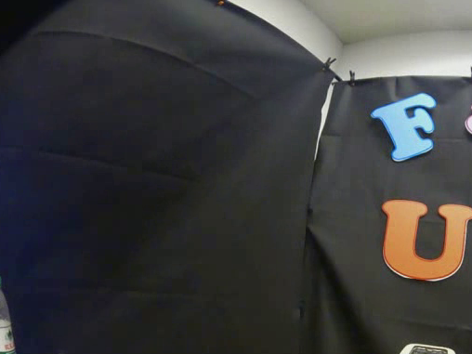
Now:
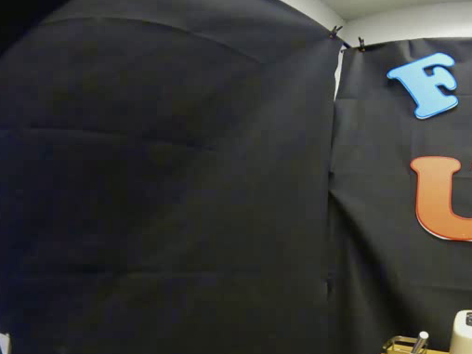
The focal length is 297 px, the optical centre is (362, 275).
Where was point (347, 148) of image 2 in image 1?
[326, 185]
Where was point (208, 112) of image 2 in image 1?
[204, 149]
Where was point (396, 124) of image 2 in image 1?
[373, 165]
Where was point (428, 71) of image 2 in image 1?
[410, 112]
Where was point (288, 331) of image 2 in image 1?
[261, 350]
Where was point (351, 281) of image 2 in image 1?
[320, 309]
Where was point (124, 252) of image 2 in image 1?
[124, 274]
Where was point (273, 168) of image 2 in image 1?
[258, 204]
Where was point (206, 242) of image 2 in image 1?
[195, 269]
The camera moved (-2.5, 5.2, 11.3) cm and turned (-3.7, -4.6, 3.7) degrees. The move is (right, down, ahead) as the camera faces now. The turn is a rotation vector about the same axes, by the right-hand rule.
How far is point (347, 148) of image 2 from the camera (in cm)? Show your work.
Same point in image 1: (326, 185)
Lens distortion: too large to triangulate
Depth ≈ 95.0 cm
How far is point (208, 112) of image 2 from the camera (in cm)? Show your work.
Same point in image 1: (204, 149)
Lens distortion: too large to triangulate
Depth ≈ 58.6 cm
